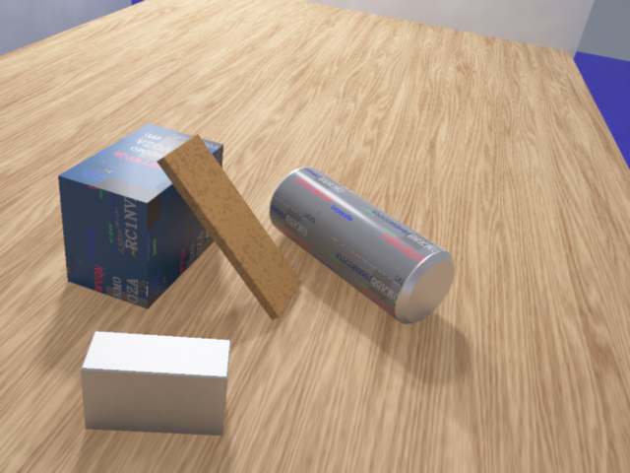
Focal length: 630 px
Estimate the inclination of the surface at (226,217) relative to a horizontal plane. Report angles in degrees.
approximately 46°

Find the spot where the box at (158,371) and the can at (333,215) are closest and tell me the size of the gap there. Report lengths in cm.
approximately 11 cm

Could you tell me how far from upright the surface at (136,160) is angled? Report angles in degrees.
approximately 90°

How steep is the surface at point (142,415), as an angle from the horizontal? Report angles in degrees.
approximately 90°

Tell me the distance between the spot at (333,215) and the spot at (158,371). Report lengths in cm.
approximately 17 cm

